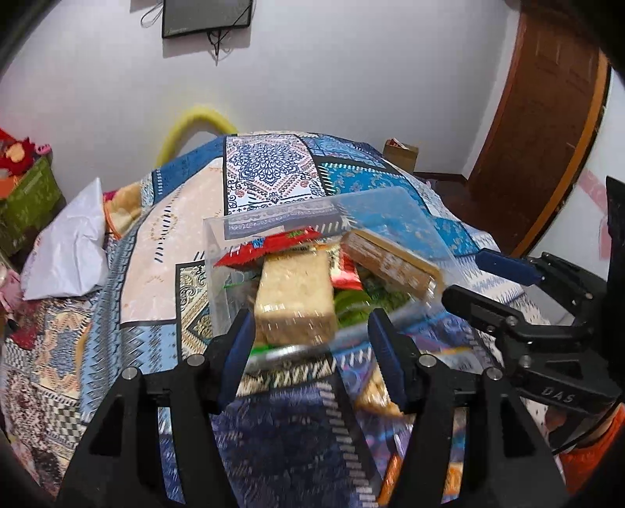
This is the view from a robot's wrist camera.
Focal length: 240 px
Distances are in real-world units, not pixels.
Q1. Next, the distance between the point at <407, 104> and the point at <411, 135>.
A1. I'd say 0.255 m.

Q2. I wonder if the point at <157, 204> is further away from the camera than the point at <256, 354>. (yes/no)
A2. Yes.

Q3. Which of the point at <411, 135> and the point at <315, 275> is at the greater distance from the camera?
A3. The point at <411, 135> is farther.

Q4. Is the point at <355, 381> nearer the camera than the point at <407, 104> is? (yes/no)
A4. Yes.

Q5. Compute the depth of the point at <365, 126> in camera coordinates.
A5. Close to 1.289 m.

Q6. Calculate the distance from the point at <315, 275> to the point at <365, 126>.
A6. I'd say 1.390 m.

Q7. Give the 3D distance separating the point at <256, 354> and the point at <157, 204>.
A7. They're about 0.393 m apart.

